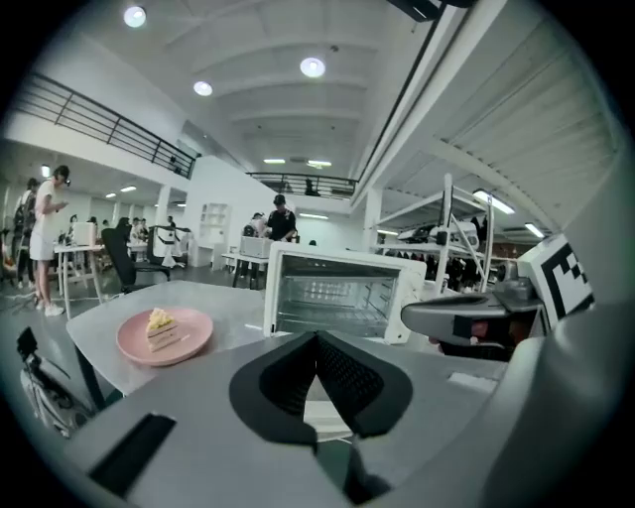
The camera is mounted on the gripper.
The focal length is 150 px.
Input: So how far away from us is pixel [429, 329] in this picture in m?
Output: Approximately 0.11m.
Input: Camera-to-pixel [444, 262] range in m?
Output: Approximately 0.89m.
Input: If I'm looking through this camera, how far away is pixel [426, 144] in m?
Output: Approximately 1.27m.
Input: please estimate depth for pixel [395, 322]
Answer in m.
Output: Approximately 0.37m.
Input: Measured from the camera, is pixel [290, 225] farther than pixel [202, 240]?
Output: No.
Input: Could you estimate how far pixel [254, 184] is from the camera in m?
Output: Approximately 3.82m.
